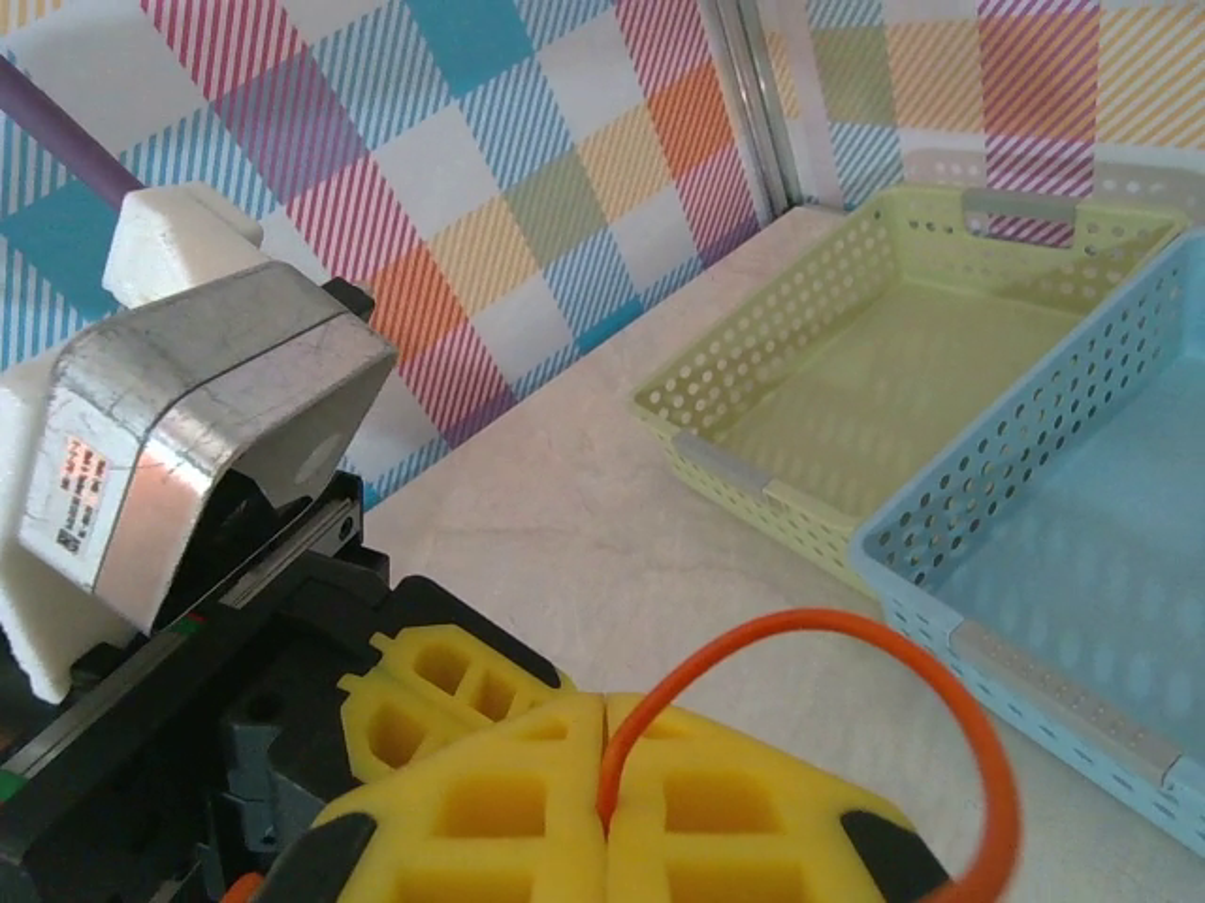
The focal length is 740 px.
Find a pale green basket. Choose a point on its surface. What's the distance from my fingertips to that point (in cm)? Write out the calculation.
Where the fingertips would meet: at (605, 732), depth: about 9.3 cm
Pale green basket: at (821, 394), depth: about 55.2 cm
Ahead = object depth - fingertip depth = 55.2 - 9.3 = 45.9 cm
Right of the fingertips: about 16.9 cm
Down from the fingertips: about -8.0 cm
Total distance = sqrt(ahead^2 + right^2 + down^2) = sqrt(45.9^2 + 16.9^2 + (-8.0)^2) = 49.6 cm
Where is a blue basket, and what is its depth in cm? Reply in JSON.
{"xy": [1040, 555], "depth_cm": 39.0}
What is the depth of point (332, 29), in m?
0.572
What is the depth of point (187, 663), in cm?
12.4
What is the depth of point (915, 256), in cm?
58.8
